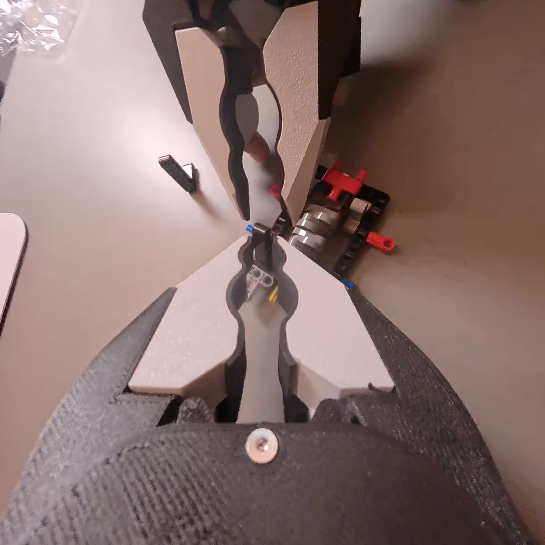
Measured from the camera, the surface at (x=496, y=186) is 16 cm away.
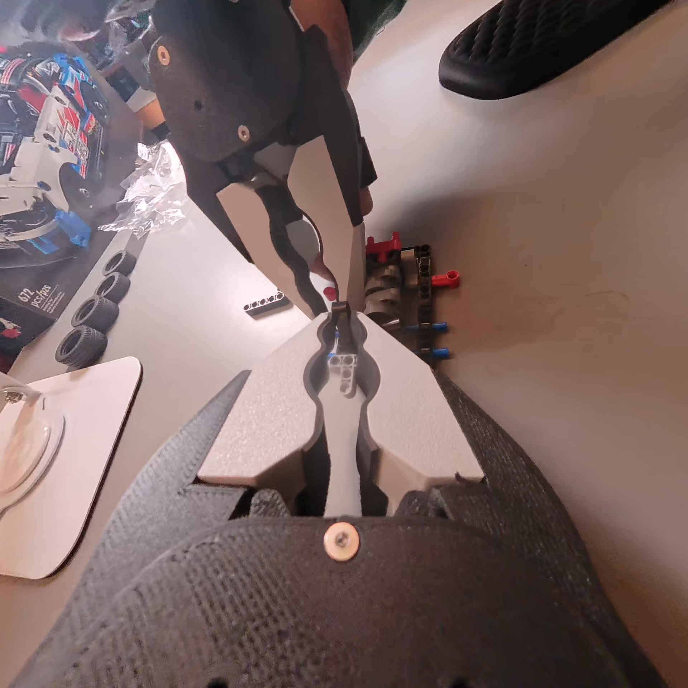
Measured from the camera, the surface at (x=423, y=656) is 4 cm away.
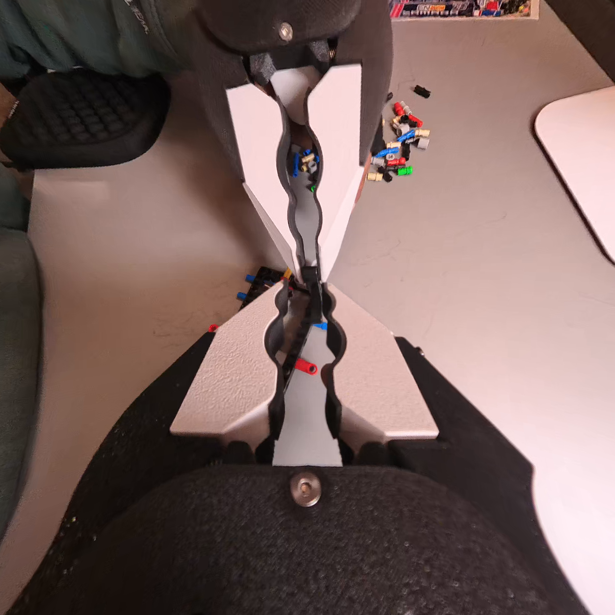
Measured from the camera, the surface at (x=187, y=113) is 28 cm away.
